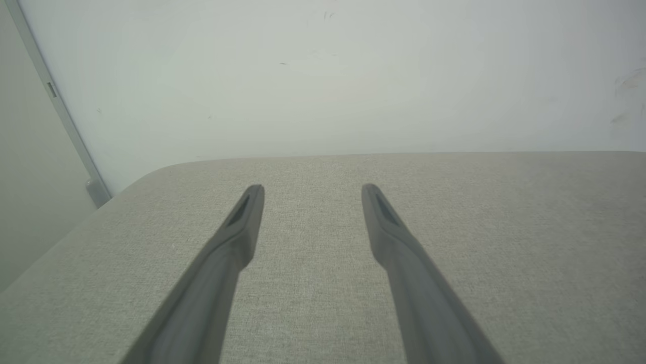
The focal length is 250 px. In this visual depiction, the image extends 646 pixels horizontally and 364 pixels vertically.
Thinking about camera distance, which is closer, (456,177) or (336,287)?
(336,287)

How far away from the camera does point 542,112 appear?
597 mm

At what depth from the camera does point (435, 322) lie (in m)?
0.056

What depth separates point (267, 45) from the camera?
555 millimetres

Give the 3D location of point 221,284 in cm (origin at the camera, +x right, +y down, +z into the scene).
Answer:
(-2.8, 3.1, 6.7)

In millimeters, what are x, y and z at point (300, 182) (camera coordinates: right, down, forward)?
(-35, 14, 390)

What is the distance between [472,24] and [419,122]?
0.231 meters

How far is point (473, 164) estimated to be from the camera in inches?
16.53

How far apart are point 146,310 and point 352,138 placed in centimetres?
54.0

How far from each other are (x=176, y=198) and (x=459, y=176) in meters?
0.437

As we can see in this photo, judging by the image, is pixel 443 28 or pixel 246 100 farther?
pixel 246 100

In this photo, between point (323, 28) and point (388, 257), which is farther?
point (323, 28)

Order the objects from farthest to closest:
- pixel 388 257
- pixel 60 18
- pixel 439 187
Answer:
pixel 60 18 → pixel 439 187 → pixel 388 257

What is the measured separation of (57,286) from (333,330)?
11.79 inches

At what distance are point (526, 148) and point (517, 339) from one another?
0.639 meters

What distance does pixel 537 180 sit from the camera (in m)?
0.357

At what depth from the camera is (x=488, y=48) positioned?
0.537 m

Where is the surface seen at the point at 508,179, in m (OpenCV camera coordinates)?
(0.279, 0.009, 0.363)

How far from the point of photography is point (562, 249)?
24.4 centimetres

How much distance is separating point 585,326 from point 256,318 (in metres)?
0.269

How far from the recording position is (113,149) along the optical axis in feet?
2.300

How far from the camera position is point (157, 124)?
657mm

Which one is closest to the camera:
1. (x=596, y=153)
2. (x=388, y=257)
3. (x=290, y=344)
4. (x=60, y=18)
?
(x=388, y=257)
